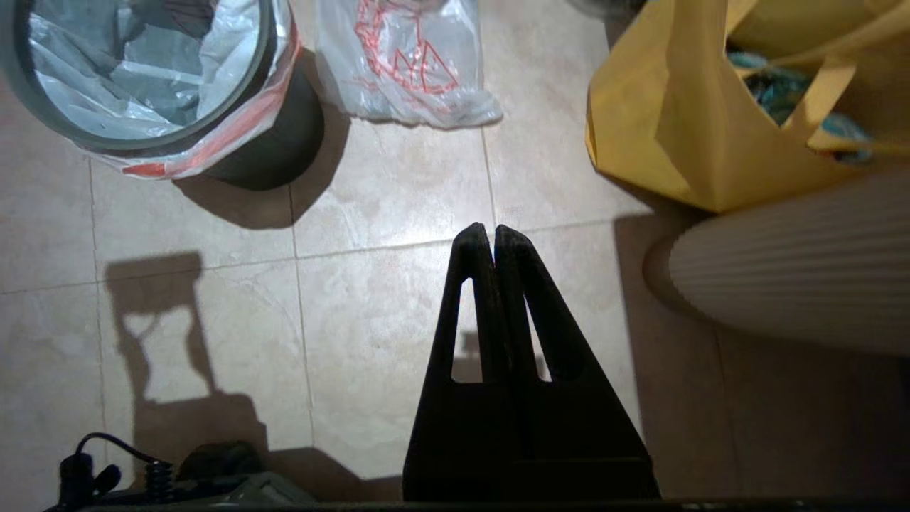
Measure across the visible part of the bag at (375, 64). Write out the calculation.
Actual size ≈ 24.9 cm
Endpoints: (317, 64), (481, 64)
Size in pixels = 481 − 317 = 164 px
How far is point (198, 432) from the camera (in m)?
0.671
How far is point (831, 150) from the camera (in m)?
0.382
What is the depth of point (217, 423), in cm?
67.2
